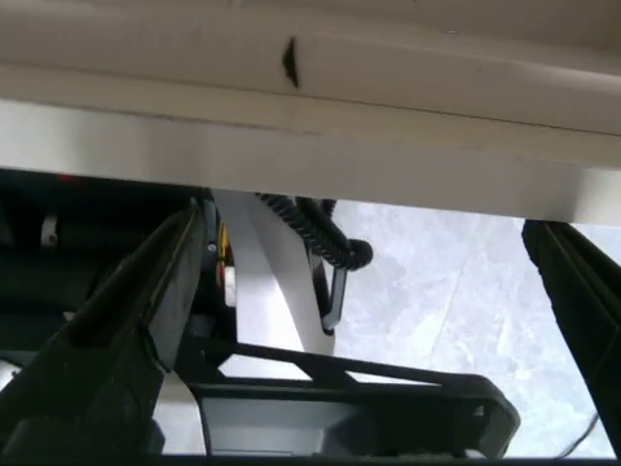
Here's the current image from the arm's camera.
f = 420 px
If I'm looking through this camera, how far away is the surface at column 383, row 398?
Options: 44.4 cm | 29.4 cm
29.4 cm
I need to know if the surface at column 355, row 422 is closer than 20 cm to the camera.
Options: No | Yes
No
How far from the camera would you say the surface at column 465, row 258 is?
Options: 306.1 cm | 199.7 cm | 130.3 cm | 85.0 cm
85.0 cm
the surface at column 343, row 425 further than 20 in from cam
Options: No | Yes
No
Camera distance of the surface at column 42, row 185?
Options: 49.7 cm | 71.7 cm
49.7 cm
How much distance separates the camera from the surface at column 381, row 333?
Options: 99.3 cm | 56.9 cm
99.3 cm
